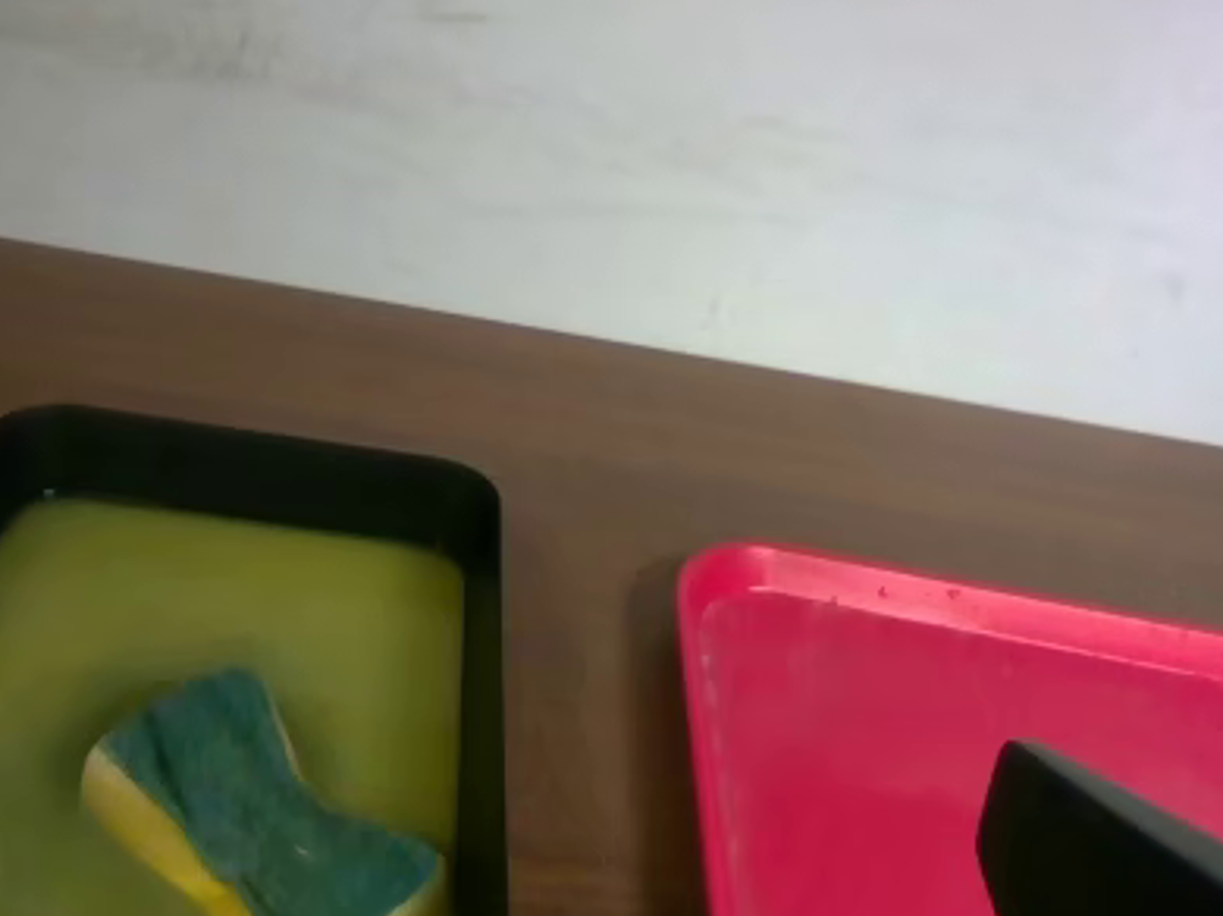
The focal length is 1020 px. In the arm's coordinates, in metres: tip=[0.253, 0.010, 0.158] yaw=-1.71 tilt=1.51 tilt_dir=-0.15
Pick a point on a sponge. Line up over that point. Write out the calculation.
Sponge: at (315, 886)
Going straight down, the gripper lands: below the picture
Offset right in the picture ≈ -0.016 m
Offset up in the picture ≈ 0.094 m
Picture right, in the arm's axes = (cos(yaw), sin(yaw)) = (cos(-1.71), sin(-1.71)) = (-0.139, -0.990)
Picture up, in the arm's axes = (-sin(yaw), cos(yaw)) = (0.990, -0.139)
Move = offset right × picture right + offset up × picture up = -0.016 × (-0.139, -0.990) + 0.094 × (0.990, -0.139) = (0.095, 0.003) m
Target = tip + move = (0.253, 0.010) + (0.095, 0.003) = (0.348, 0.013) m
Length of the move = √(0.095² + 0.003²) = 0.095 m
Already lined up (within 0.02 m)? 0.095 ≥ 0.02, so no
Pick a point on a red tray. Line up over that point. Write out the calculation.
Red tray: at (867, 672)
Going straight down, the gripper lands: below the picture
Offset right in the picture ≈ 0.176 m
Offset up in the picture ≈ 0.229 m
Picture right, in the arm's axes = (cos(yaw), sin(yaw)) = (cos(-1.71), sin(-1.71)) = (-0.139, -0.990)
Picture up, in the arm's axes = (-sin(yaw), cos(yaw)) = (0.990, -0.139)
Move = offset right × picture right + offset up × picture up = 0.176 × (-0.139, -0.990) + 0.229 × (0.990, -0.139) = (0.202, -0.206) m
Target = tip + move = (0.253, 0.010) + (0.202, -0.206) = (0.455, -0.196) m
Length of the move = √(0.202² + (-0.206)²) = 0.289 m
Already lined up (within 0.02 m)? 0.289 ≥ 0.02, so no
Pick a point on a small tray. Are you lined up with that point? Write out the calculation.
Small tray: at (58, 453)
Going straight down, the gripper lands: below the picture
Offset right in the picture ≈ -0.140 m
Offset up in the picture ≈ 0.265 m
Picture right, in the arm's axes = (cos(yaw), sin(yaw)) = (cos(-1.71), sin(-1.71)) = (-0.139, -0.990)
Picture up, in the arm's axes = (-sin(yaw), cos(yaw)) = (0.990, -0.139)
Move = offset right × picture right + offset up × picture up = -0.140 × (-0.139, -0.990) + 0.265 × (0.990, -0.139) = (0.282, 0.102) m
Target = tip + move = (0.253, 0.010) + (0.282, 0.102) = (0.535, 0.112) m
Length of the move = √(0.282² + 0.102²) = 0.300 m
Lined up (within 0.02 m)? 0.300 ≥ 0.02, so no
